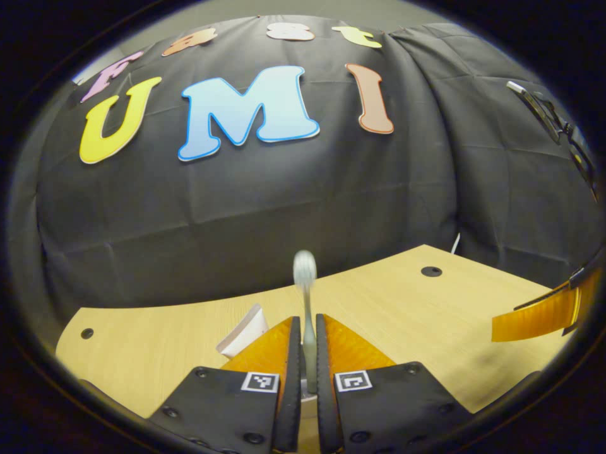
Would you say the point at (271,151) or the point at (421,343) is farther from the camera? Answer in a sentence.
=> Given the point at (271,151) and the point at (421,343), the farther one from the lens is the point at (271,151).
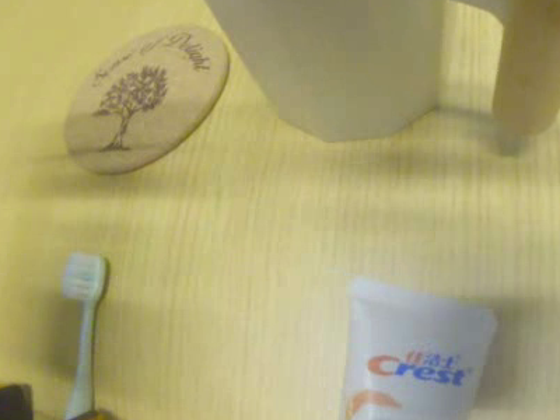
Would you say the wooden peg handle at (550,32) or the point at (121,160) is farther from the camera? Answer in a sentence.
=> Given the wooden peg handle at (550,32) and the point at (121,160), the farther one from the lens is the point at (121,160).
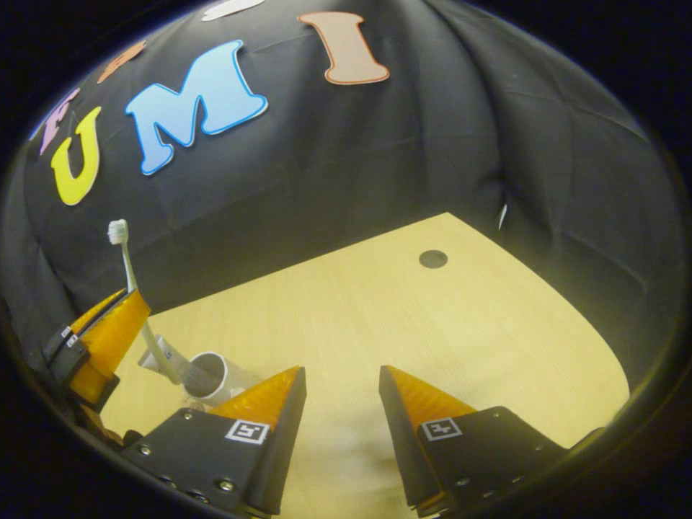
Would you say the point at (475,244) or the point at (531,263) is farther from the camera? Answer in a sentence.
=> Given the point at (475,244) and the point at (531,263), the farther one from the lens is the point at (531,263).
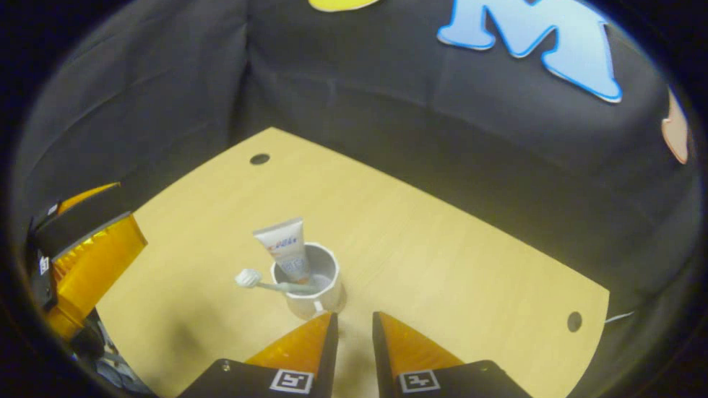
Would you say the point at (487,196) or the pale wooden worktop at (443,256) is farther from the camera? Answer in a sentence.
=> Given the point at (487,196) and the pale wooden worktop at (443,256), the farther one from the lens is the point at (487,196).
